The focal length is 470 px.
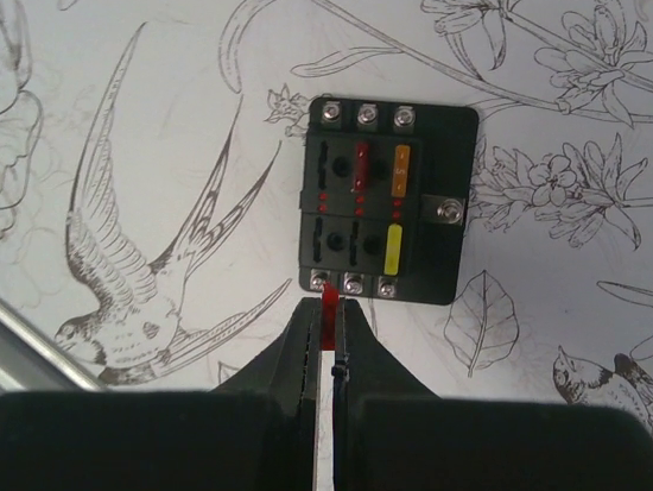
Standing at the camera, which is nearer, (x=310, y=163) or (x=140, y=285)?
(x=310, y=163)

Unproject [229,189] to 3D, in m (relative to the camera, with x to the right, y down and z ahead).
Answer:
(-0.044, -0.025, 0.215)

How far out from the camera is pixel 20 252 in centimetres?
23.5

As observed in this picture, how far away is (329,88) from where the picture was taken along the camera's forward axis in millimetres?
201

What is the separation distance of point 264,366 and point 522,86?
0.536 feet

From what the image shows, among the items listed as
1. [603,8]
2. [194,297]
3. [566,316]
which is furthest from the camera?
[194,297]

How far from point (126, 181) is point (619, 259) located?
225mm

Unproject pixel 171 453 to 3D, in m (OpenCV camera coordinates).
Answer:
(-0.011, 0.014, 0.032)

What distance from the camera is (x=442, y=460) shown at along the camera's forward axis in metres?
0.03

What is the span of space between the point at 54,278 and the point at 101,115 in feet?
0.28

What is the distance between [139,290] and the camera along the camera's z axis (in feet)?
0.76

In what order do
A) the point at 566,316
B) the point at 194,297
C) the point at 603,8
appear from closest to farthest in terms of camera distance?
the point at 603,8 < the point at 566,316 < the point at 194,297

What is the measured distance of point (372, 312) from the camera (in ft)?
0.71

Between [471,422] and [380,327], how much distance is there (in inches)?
7.38

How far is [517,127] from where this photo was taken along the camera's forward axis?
193 mm

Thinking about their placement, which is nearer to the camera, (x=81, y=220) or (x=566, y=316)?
(x=566, y=316)

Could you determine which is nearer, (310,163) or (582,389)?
(310,163)

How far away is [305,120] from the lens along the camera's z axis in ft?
0.67

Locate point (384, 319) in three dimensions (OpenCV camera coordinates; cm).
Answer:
(2.7, 3.4, 21.7)

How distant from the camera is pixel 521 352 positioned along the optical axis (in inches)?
8.32

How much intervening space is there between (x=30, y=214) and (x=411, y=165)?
186mm

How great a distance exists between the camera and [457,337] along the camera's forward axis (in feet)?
0.70

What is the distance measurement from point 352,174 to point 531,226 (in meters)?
0.08
